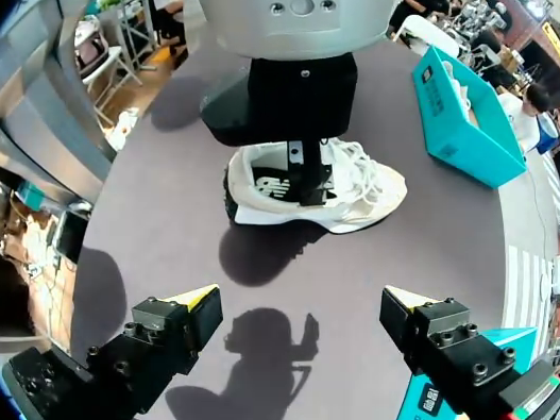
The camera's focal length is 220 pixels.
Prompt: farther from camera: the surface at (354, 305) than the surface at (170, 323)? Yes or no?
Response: yes

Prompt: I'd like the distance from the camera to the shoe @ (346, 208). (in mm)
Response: 297 mm

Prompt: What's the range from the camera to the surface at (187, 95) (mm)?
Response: 414 mm

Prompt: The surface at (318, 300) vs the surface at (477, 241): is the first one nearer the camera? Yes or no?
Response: yes

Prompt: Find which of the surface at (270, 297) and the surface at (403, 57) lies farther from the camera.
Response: the surface at (403, 57)

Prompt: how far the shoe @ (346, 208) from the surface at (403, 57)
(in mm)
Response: 713 mm

